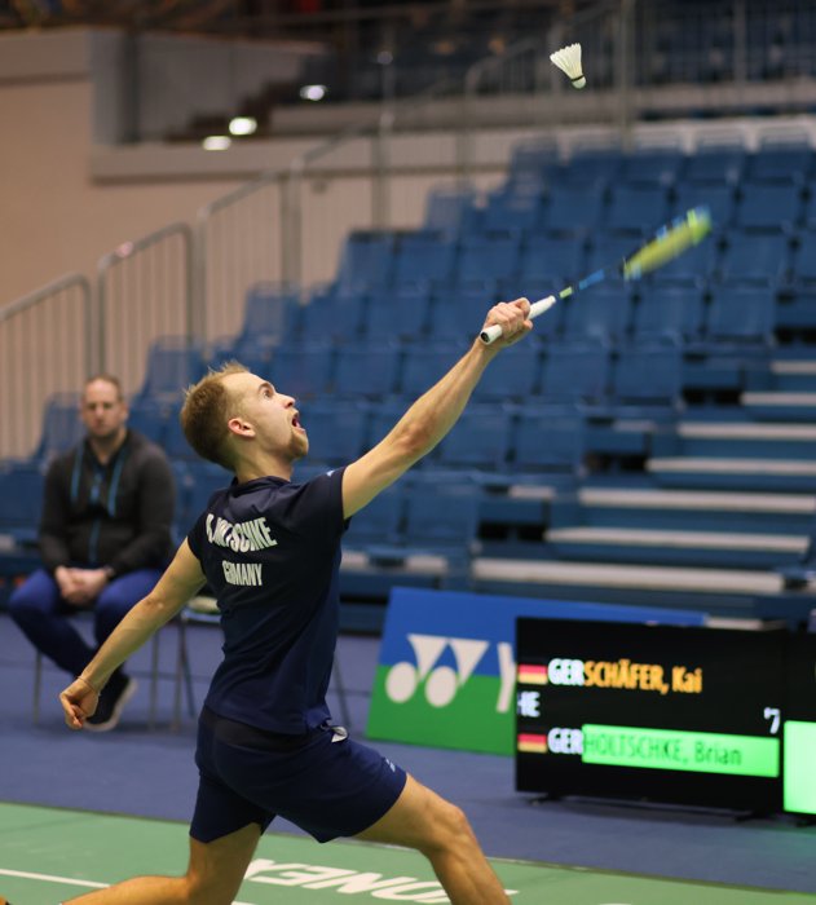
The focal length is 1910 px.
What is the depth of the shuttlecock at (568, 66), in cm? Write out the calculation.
Opposite edges: (572, 43), (579, 89)
Real size ≈ 12.2 cm
Apparent size = √((579 - 572)² + (89 - 43)²) = 47 px
Distance = focal length × real size / apparent size = 1910 × 12.2 / 47 = 495.8 cm
